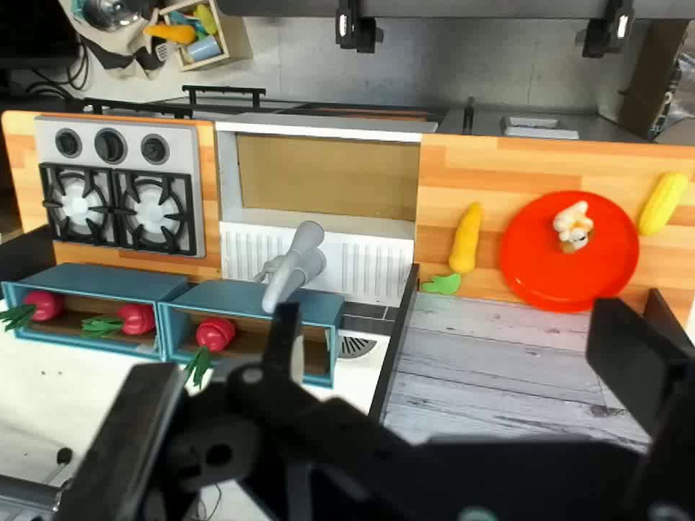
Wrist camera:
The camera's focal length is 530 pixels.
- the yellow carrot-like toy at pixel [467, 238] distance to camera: 30.7 inches.
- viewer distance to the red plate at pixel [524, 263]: 30.8 inches.
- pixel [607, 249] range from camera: 29.3 inches.
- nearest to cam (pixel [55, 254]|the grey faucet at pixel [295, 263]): The grey faucet at pixel [295, 263].
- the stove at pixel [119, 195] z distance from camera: 37.1 inches.
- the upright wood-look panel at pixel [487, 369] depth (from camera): 25.9 inches.
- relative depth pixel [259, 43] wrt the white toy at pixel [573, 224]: 23.6 inches.
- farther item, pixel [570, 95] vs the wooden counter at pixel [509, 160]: Pixel [570, 95].
